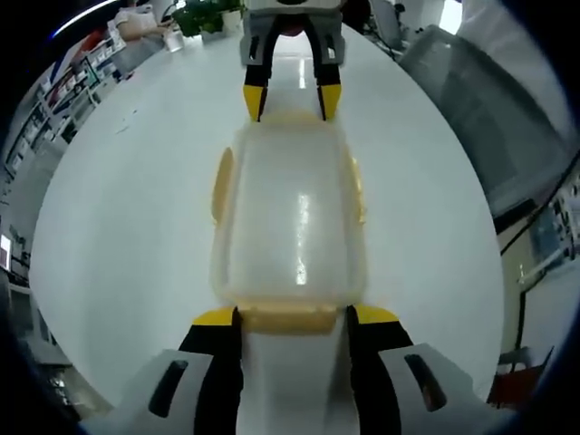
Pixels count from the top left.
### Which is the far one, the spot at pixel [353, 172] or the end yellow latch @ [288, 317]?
the spot at pixel [353, 172]

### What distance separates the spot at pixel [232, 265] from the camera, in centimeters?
13.7 centimeters

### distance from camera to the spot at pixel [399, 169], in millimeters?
171 millimeters

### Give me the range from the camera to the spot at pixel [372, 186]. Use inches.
6.4 inches

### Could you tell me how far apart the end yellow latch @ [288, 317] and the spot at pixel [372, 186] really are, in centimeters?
12.9 centimeters

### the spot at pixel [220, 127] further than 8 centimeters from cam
yes

